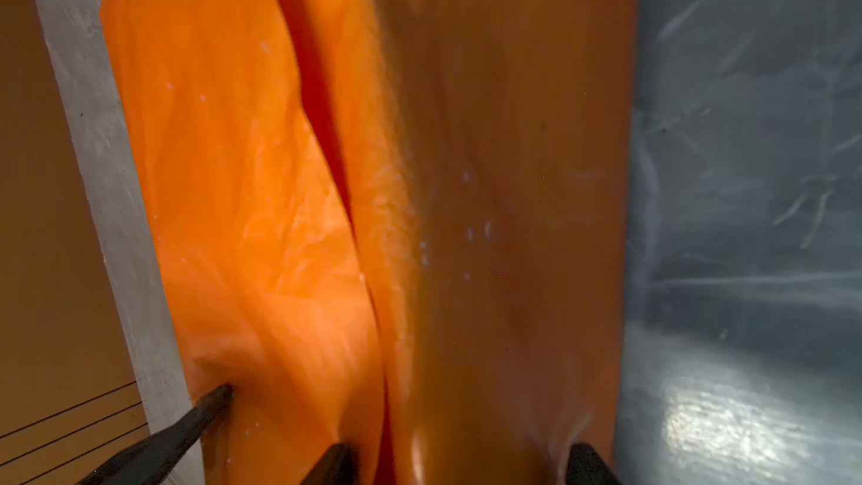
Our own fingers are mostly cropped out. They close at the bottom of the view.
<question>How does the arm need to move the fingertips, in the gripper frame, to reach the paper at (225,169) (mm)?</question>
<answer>left: 55 millimeters; up: 60 millimeters; forward: 25 millimeters</answer>
